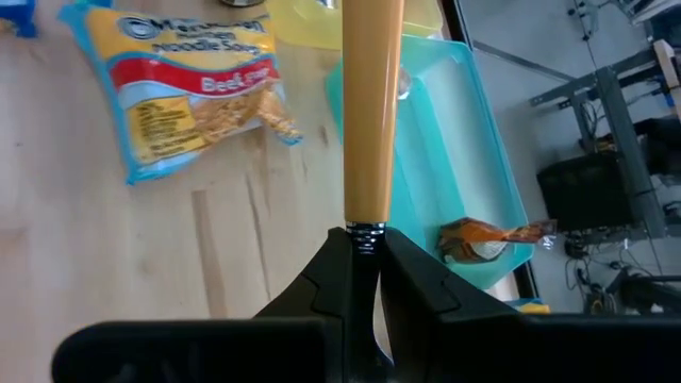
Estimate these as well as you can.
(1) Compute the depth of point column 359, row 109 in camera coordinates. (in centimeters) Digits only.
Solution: 9.9
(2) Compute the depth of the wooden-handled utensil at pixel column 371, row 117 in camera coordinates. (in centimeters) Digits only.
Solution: 9.8
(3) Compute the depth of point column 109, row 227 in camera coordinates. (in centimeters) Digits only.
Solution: 21.1
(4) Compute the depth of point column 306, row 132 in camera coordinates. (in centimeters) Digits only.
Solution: 31.8
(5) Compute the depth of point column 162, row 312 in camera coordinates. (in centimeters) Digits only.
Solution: 21.8
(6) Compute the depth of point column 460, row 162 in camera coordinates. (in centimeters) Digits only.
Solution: 44.3
